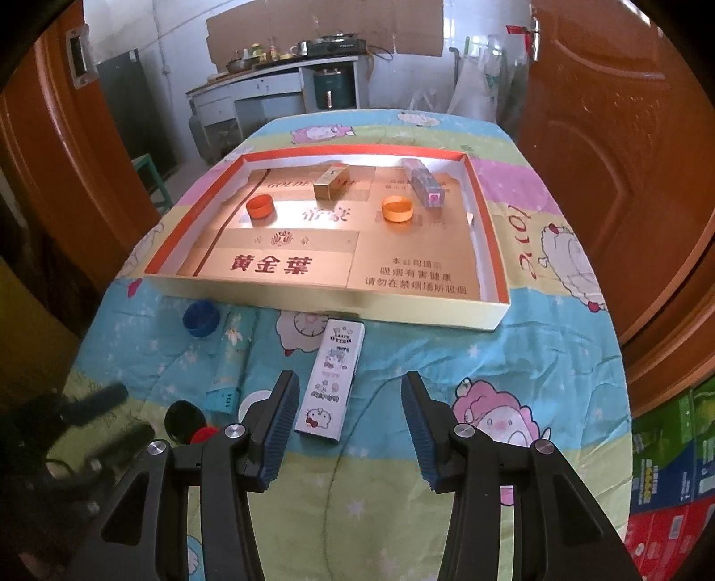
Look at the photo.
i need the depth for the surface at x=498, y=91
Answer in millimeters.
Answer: Relative to the camera, the surface at x=498, y=91 sits at a depth of 941 millimeters.
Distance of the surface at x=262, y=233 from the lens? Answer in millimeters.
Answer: The range from the camera to the surface at x=262, y=233 is 255 millimeters.
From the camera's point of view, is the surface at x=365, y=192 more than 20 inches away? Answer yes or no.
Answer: no
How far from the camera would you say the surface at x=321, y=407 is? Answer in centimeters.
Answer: The surface at x=321, y=407 has a depth from the camera of 14.8 centimeters.
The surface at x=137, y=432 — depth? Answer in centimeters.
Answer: The surface at x=137, y=432 has a depth from the camera of 11.3 centimeters.
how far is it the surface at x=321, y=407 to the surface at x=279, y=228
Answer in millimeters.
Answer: The straight-line distance between the surface at x=321, y=407 and the surface at x=279, y=228 is 179 millimeters.
